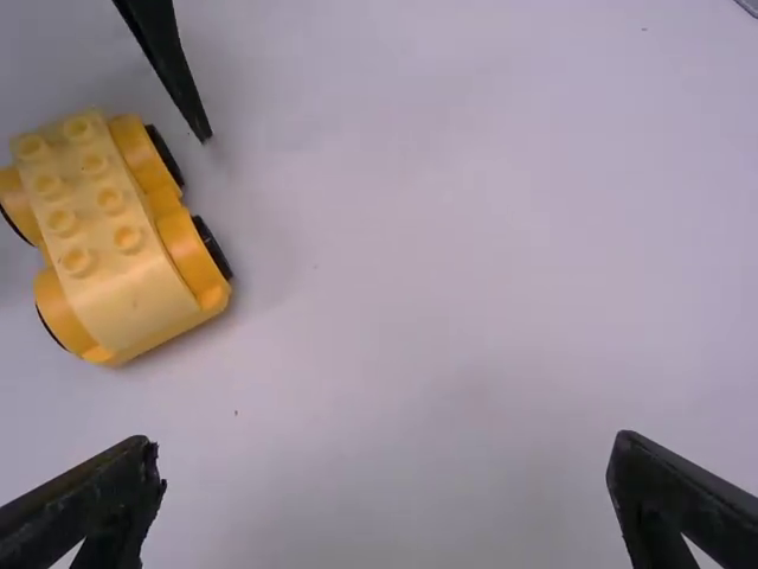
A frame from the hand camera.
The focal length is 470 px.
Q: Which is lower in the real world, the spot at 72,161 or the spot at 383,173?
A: spot at 383,173
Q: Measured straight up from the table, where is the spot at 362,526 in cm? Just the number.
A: 0.0
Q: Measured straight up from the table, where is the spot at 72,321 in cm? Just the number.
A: 2.9
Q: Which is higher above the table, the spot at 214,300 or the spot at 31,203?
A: spot at 31,203
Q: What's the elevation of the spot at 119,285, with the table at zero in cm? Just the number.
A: 3.7
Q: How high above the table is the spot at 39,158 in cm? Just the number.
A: 4.0
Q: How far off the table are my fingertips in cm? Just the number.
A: 7.3
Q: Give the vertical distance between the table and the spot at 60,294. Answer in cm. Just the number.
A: 3.2
